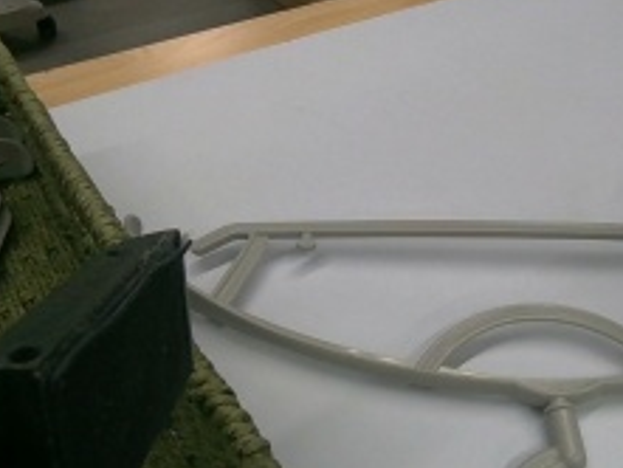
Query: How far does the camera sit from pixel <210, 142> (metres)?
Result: About 0.413 metres
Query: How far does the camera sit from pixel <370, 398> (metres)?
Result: About 0.269 metres
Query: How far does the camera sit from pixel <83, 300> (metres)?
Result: About 0.077 metres
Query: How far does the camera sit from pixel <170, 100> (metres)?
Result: About 0.452 metres
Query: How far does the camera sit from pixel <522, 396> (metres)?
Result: About 0.260 metres
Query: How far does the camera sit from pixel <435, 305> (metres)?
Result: About 0.307 metres
